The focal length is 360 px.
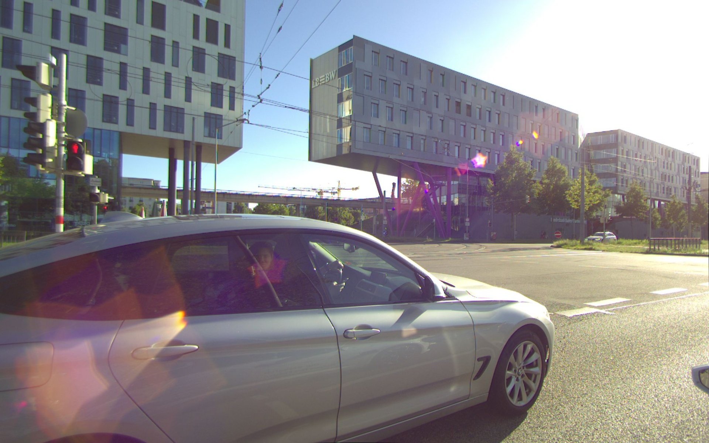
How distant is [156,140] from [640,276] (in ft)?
147

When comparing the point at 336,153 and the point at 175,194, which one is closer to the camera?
the point at 336,153

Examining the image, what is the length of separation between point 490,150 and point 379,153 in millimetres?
25785

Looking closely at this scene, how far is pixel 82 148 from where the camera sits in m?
7.30

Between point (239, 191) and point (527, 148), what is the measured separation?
190 feet

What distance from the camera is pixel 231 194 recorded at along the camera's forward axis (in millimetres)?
63938

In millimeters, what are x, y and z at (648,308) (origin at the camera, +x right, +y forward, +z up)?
(5479, 6844, -1515)

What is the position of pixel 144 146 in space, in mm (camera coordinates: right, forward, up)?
(-26188, 44727, 9183)

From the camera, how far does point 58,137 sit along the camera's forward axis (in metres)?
6.74

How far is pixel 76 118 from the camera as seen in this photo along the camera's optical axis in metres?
7.27

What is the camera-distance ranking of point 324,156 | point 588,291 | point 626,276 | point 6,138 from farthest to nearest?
point 324,156 → point 6,138 → point 626,276 → point 588,291

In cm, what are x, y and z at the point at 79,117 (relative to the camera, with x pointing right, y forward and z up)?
(-558, 731, 206)

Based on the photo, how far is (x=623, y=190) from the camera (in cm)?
7662

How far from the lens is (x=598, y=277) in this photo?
10640 mm

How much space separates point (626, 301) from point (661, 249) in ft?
70.3

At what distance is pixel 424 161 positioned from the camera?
60.3 metres

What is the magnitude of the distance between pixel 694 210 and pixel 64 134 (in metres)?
72.8

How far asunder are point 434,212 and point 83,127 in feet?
186

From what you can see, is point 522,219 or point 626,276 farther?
point 522,219

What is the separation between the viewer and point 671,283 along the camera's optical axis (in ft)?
32.5

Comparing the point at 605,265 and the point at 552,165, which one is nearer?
the point at 605,265

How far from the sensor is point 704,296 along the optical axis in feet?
26.5

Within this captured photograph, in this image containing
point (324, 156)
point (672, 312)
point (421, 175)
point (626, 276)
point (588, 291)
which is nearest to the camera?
point (672, 312)
